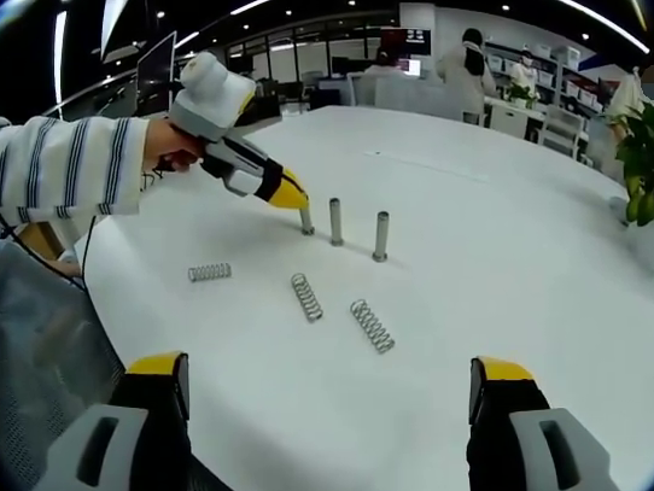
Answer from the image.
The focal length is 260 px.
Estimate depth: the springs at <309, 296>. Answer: From where the picture was taken, the springs at <309, 296> is about 24.5 cm away.
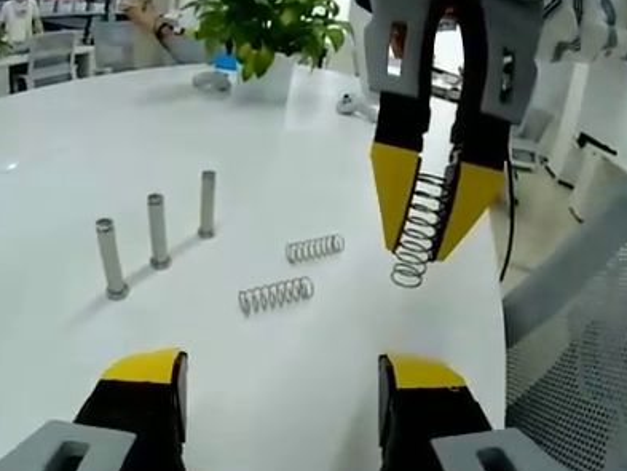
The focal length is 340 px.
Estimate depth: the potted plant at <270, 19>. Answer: From where the picture was taken, the potted plant at <270, 19> is about 62.2 cm away.
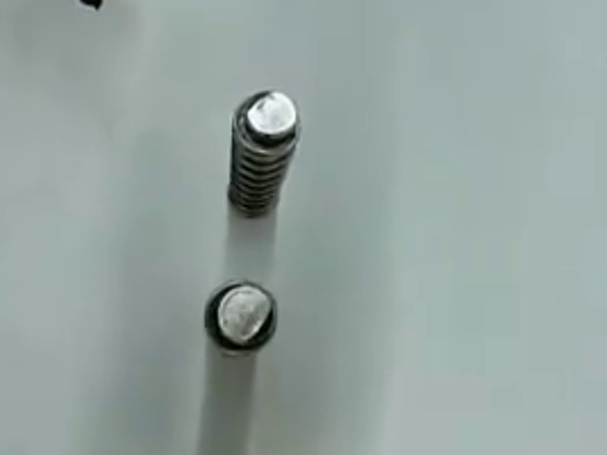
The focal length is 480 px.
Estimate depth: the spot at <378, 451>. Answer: From where the picture was taken, the spot at <378, 451> is about 14.5 cm away.
